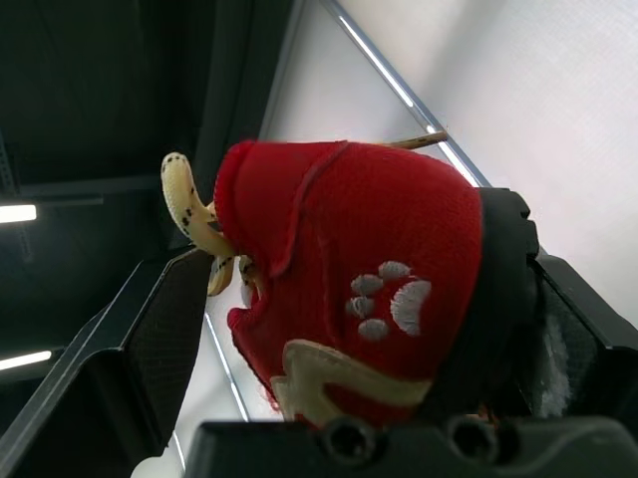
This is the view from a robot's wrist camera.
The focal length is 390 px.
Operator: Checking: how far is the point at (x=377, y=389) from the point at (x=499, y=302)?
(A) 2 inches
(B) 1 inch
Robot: (B)
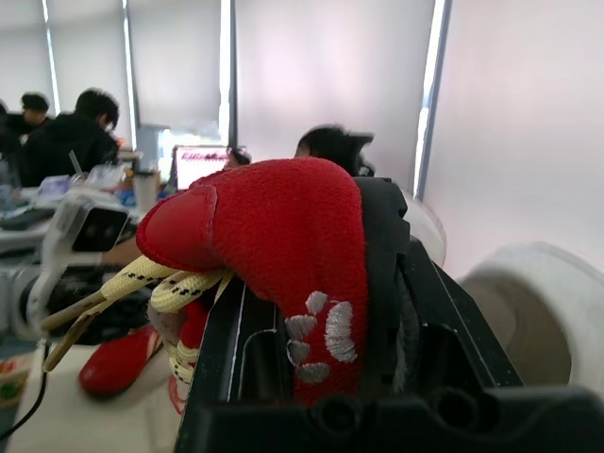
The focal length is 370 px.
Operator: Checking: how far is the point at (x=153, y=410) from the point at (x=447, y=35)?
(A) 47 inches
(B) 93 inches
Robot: (A)
